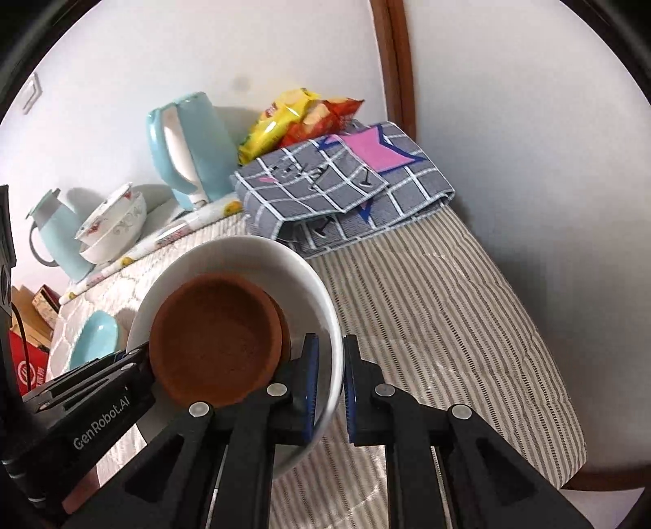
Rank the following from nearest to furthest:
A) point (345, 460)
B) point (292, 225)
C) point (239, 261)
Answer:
point (239, 261) < point (345, 460) < point (292, 225)

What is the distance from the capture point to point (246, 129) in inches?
17.63

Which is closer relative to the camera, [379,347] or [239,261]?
[239,261]

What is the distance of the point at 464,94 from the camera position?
28.9 cm

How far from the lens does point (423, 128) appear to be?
0.461 meters

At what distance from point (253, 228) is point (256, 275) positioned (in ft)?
0.674

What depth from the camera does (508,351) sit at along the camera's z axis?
0.623 feet

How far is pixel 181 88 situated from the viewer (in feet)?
1.072

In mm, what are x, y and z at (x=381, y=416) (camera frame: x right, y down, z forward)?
(16, 44, 69)

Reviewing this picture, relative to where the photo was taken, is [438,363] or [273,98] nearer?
[438,363]

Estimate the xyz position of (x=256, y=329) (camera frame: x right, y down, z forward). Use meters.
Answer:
(-0.037, 0.026, 0.119)

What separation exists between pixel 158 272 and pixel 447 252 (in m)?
0.423

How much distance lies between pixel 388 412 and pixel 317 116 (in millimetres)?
380

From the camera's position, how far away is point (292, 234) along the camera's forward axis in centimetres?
30.0

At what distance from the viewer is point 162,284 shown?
4.86 inches

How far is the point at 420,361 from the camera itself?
206 millimetres

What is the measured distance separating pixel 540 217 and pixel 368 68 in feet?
1.498

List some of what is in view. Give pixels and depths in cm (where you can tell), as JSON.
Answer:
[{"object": "white bowl", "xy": [244, 256], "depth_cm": 13.0}, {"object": "light blue jug", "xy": [53, 236]}]
